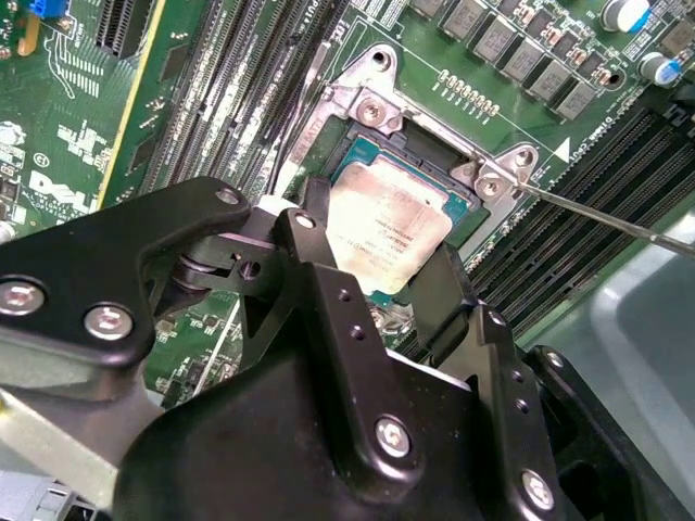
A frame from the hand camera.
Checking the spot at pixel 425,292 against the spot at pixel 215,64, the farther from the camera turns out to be the spot at pixel 425,292.
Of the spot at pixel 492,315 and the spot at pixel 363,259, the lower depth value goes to the spot at pixel 492,315.
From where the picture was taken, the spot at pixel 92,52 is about 127 millimetres away.
